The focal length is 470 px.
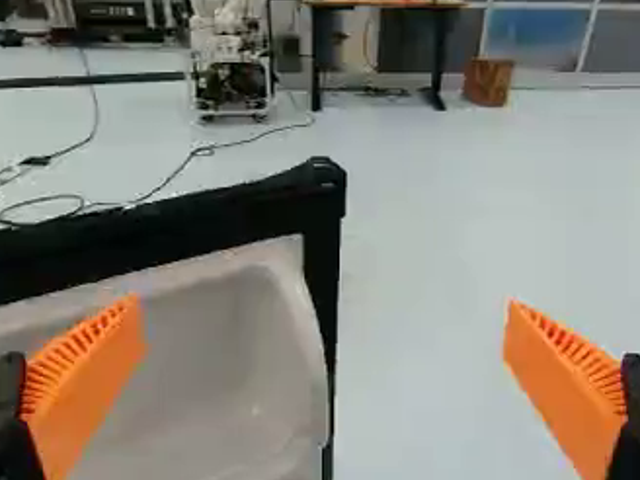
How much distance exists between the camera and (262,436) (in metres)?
0.315

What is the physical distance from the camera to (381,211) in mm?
2058

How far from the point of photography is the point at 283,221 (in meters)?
0.272

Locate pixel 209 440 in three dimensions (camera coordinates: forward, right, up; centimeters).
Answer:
(30.5, -7.0, -12.7)

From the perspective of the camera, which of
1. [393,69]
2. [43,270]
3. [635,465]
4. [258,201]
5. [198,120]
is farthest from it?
[393,69]

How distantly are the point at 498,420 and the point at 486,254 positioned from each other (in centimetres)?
76.4

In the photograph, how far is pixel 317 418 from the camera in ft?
0.960

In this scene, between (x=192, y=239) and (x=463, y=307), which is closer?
(x=192, y=239)

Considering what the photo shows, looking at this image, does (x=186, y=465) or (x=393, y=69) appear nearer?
(x=186, y=465)

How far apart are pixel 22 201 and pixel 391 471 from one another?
1924 millimetres

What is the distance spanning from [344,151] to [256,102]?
0.789 metres

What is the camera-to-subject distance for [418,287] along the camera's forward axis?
159.0cm

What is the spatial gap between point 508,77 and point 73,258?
3.660 meters

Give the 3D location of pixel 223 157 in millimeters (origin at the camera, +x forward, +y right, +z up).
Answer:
(2546, -528, 453)

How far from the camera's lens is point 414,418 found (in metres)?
1.157

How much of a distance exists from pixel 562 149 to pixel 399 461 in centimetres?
233.3

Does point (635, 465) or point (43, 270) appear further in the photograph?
point (43, 270)

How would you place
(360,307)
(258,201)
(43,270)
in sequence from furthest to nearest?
(360,307), (258,201), (43,270)

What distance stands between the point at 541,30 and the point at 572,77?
1.752ft

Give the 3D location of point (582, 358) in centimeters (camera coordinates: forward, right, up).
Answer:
(14.5, 8.2, -3.7)

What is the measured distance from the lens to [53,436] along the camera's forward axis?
12.8 centimetres

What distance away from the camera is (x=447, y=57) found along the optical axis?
11.958 feet

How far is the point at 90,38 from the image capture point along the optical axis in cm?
527.2
